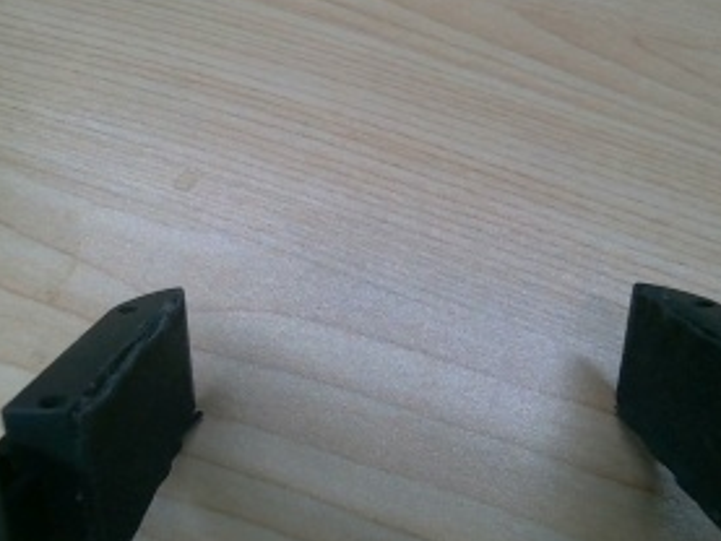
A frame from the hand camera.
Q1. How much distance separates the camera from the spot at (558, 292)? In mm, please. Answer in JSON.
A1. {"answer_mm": 113}

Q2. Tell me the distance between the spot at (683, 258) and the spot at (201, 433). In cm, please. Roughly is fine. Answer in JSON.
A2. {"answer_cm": 10}

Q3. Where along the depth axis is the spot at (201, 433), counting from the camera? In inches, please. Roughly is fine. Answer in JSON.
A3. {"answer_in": 4}

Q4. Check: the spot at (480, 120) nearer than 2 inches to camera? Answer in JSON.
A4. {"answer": false}

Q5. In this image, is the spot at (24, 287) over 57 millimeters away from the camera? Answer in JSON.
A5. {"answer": true}

